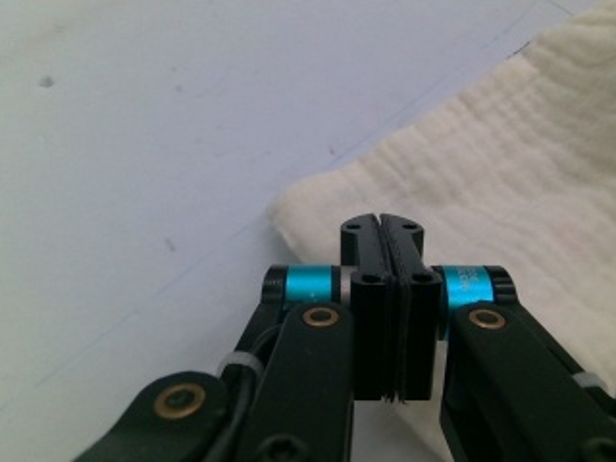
Measured from the camera, the spot at pixel (534, 203) is 12.7 centimetres away.
In the real scene, the spot at pixel (534, 203) and the spot at pixel (2, 230) are separated by 17.9 centimetres, point to point.
Checking the spot at pixel (201, 118) against the spot at pixel (97, 33), the farther from the camera turns out to be the spot at pixel (97, 33).
The distance between the lens and the spot at pixel (220, 291) is 13.4 centimetres.
The spot at pixel (2, 230) lies at roughly 15.2 centimetres from the camera.
Looking at the spot at pixel (12, 43) and the spot at pixel (530, 81), the camera sits closer to the spot at pixel (530, 81).
